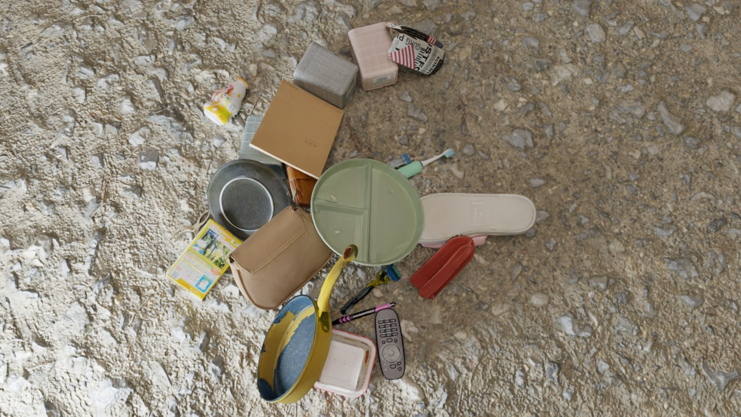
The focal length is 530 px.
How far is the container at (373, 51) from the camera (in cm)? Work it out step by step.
Edge pixels: (366, 25), (381, 87)
True size parallel to the image plane: about 13.9 cm
Size in pixels = sqrt((381 - 366)^2 + (87 - 25)^2) = 64 px
Depth = focal length * true size / size in pixels = 530 * 13.9 / 64 = 115.1 cm
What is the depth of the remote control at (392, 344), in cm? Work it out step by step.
Edge pixels: (385, 308), (393, 379)
True size parallel to the image plane: about 14.0 cm
Size in pixels = sqrt((393 - 385)^2 + (379 - 308)^2) = 71 px
Depth = focal length * true size / size in pixels = 530 * 14.0 / 71 = 104.5 cm
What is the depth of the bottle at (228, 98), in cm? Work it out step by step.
Edge pixels: (244, 80), (211, 120)
True size parallel to the image plane: about 11.2 cm
Size in pixels = sqrt((244 - 211)^2 + (120 - 80)^2) = 52 px
Depth = focal length * true size / size in pixels = 530 * 11.2 / 52 = 114.2 cm
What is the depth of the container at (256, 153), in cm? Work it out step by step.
Edge pixels: (256, 115), (284, 179)
True size parallel to the image plane: about 14.8 cm
Size in pixels = sqrt((284 - 256)^2 + (179 - 115)^2) = 70 px
Depth = focal length * true size / size in pixels = 530 * 14.8 / 70 = 112.1 cm
